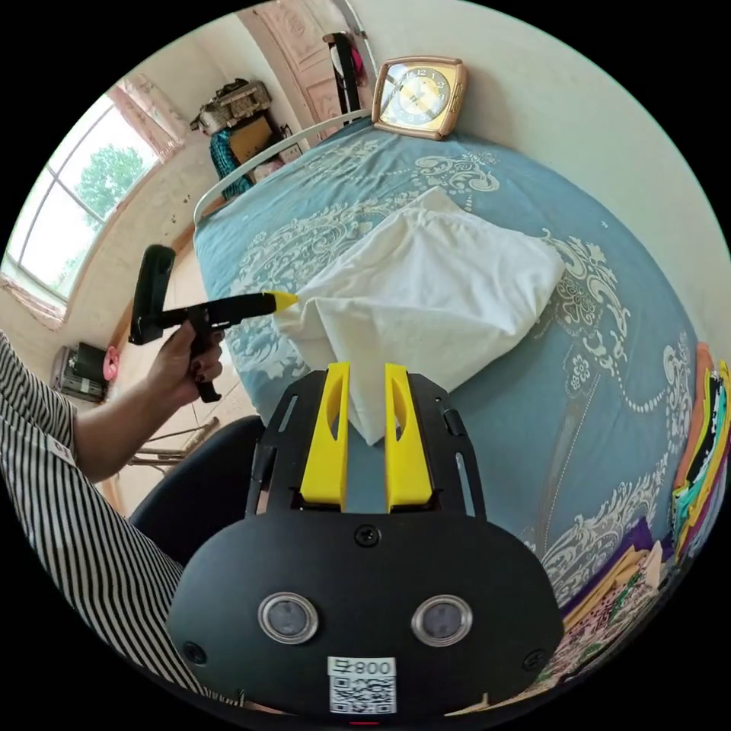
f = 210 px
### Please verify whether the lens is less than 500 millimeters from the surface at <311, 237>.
Yes.

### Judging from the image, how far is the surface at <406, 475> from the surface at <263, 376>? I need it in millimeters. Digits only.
304

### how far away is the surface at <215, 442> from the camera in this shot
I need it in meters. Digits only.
0.27

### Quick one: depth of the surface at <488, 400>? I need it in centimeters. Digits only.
24

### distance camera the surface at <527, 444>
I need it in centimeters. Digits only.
22

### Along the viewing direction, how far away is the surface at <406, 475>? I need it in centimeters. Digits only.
6

